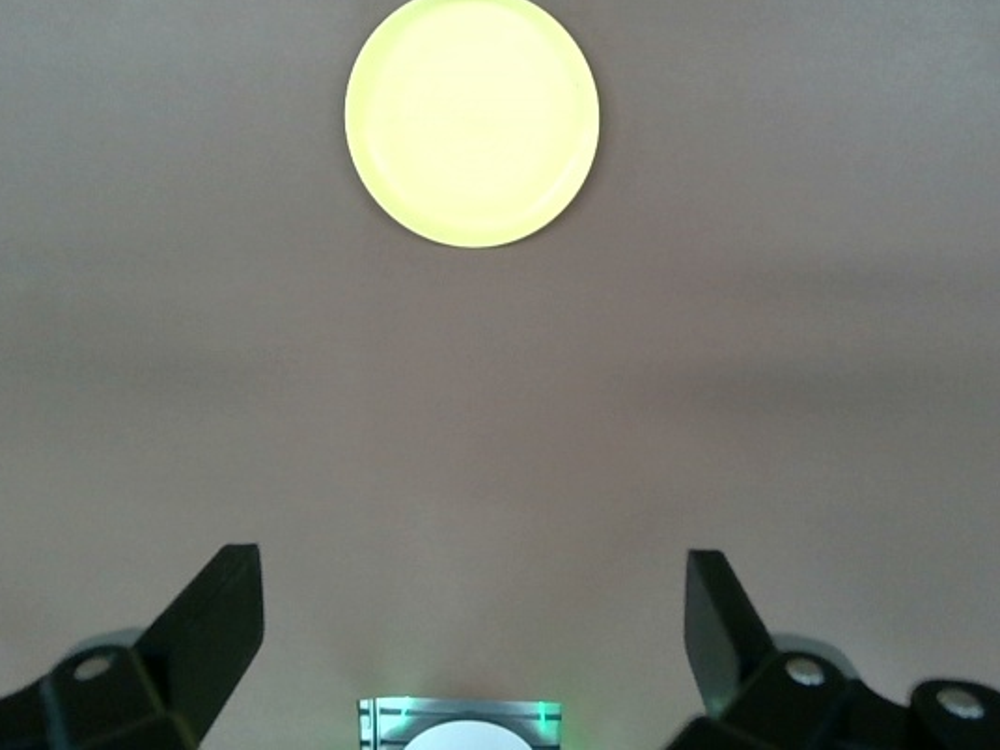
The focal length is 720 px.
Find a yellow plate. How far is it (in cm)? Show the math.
Position in the image: (471, 114)
Edge pixels: (346, 118), (599, 118)
Span in the image = 599 − 346 = 253 px
Actual span ≈ 18.8 cm
Depth = focal length × actual span ÷ span in the image = 720 × 18.8 ÷ 253 = 53.5 cm
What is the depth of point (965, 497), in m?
0.631
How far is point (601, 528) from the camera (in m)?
0.639
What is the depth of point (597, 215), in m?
0.565
